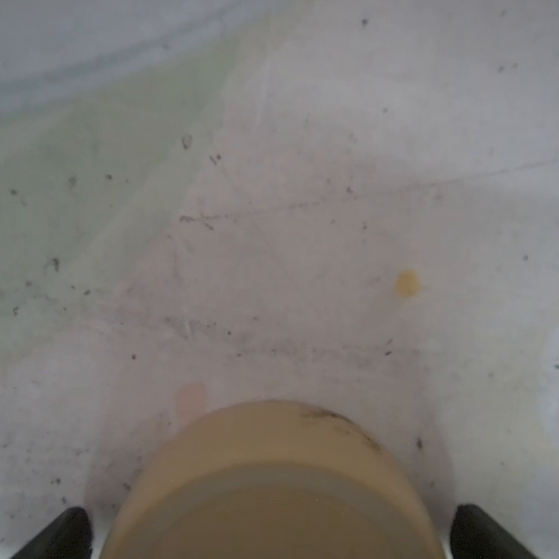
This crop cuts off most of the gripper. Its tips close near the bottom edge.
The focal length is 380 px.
how far the loose tan lid at <275, 545> from gripper fingers
Answer:
2.2 centimetres
